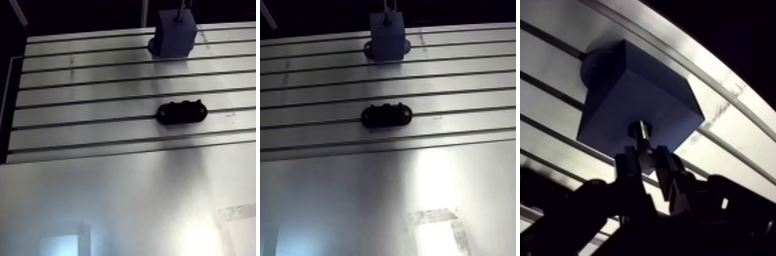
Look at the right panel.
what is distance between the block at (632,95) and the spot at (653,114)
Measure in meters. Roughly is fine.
0.02m

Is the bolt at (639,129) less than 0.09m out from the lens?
No

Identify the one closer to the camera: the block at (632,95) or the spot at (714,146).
The block at (632,95)

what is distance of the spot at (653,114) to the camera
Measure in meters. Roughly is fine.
0.19m

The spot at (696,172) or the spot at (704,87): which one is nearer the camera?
The spot at (704,87)

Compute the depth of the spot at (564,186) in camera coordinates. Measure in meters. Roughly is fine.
0.34m

